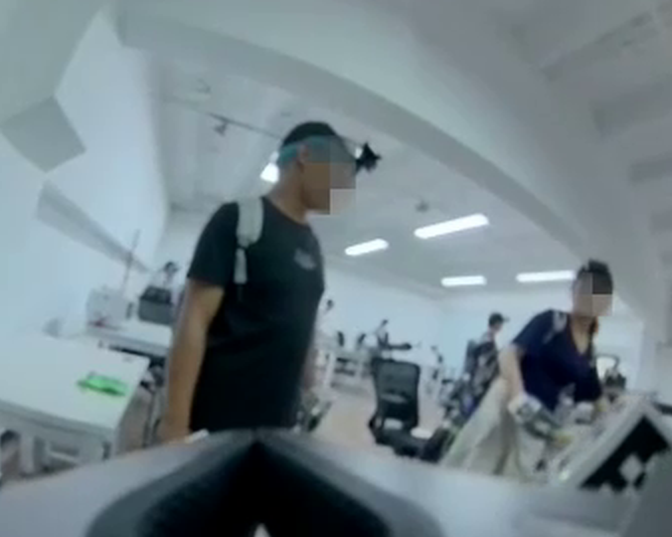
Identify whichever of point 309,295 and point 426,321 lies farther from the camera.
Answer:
point 426,321
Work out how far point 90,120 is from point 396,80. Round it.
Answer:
136cm
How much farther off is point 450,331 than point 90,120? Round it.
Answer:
485cm
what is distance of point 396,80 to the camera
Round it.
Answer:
134cm
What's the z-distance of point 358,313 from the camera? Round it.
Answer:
496cm
